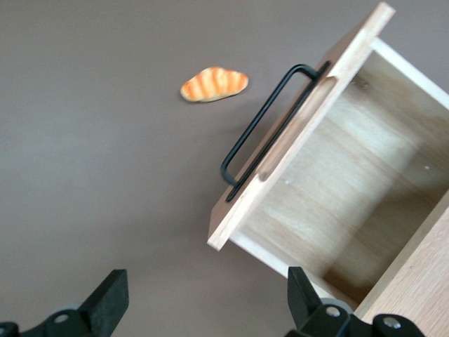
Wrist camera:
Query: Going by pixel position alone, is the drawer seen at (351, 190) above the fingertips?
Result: Yes.
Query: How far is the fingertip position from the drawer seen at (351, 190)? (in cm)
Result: 30.3 centimeters.
